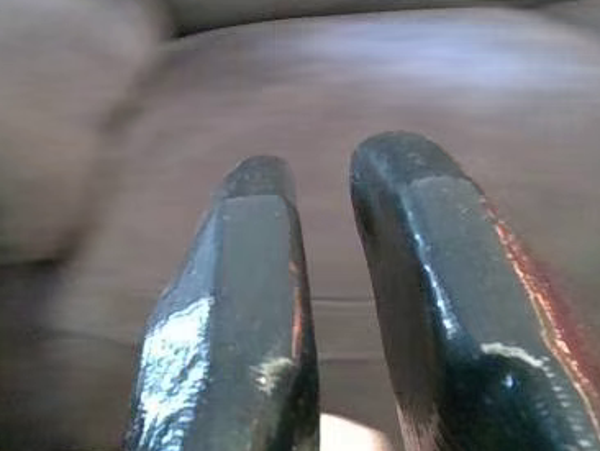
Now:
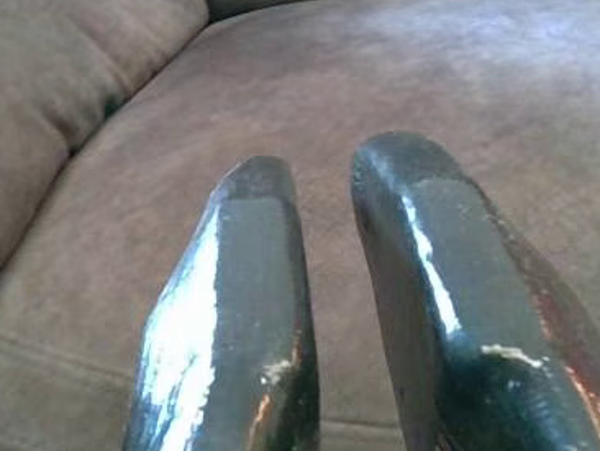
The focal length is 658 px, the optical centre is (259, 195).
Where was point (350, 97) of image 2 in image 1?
[303, 104]
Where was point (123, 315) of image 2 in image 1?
[175, 252]
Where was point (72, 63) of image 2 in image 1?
[100, 84]
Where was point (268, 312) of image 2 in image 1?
on the gripper
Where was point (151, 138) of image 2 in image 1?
[166, 137]
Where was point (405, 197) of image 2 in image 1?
on the gripper
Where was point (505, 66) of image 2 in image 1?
[405, 80]
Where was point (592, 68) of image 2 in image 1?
[461, 80]
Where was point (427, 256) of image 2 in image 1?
on the gripper
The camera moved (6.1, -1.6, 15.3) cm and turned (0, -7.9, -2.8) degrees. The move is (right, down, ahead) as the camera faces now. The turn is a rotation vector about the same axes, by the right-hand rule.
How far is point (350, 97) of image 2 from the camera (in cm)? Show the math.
Same point in image 1: (303, 104)
Lens distortion: small
Corrected for the turn = (303, 104) rotated by (0, 7.9, 2.8) degrees = (400, 107)
Disparity in x = 400 - 350 = 50 px
Pixels from centre = 400 - 259 = 141 px
Depth = (focal length * move right - pixels from centre * move ahead) / disparity = (658 * 6.1 - 141 * 15.3) / 50 = (4013.8 - 2157.3) / 50 = 1856.5 / 50 = 37.1 cm
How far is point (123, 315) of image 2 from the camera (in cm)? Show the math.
Same point in image 1: (175, 252)
Lens distortion: small
Corrected for the turn = (175, 252) rotated by (0, 7.9, 2.8) degrees = (263, 250)
Disparity in x = 263 - 123 = 140 px
Pixels from centre = 263 - 259 = 4 px
Depth = (focal length * move right - pixels from centre * move ahead) / disparity = (658 * 6.1 - 4 * 15.3) / 140 = (4013.8 - 61.2) / 140 = 3952.6 / 140 = 28.2 cm
